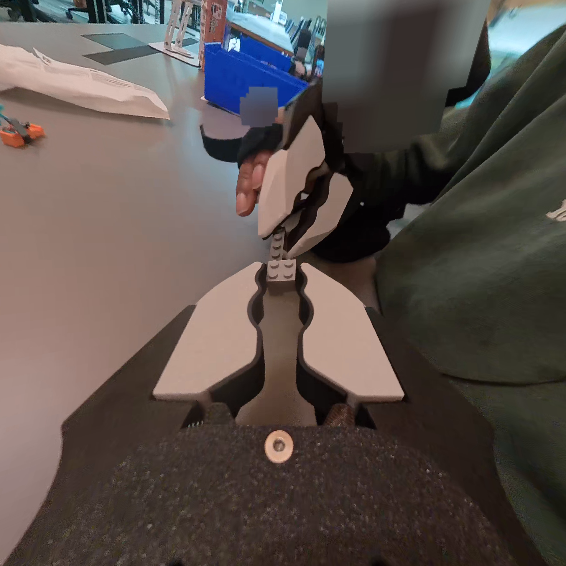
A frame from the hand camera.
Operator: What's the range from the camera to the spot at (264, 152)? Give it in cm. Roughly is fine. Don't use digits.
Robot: Seventeen centimetres.
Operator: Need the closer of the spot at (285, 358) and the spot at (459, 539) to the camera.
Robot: The spot at (459, 539).
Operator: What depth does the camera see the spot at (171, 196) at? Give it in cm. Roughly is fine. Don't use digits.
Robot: Twenty-nine centimetres.
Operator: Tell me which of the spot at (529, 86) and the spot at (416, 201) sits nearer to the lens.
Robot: The spot at (529, 86).
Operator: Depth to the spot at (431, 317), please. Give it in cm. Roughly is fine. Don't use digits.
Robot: Twenty centimetres.
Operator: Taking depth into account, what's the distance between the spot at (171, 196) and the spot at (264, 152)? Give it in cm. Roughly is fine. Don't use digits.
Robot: Seventeen centimetres.
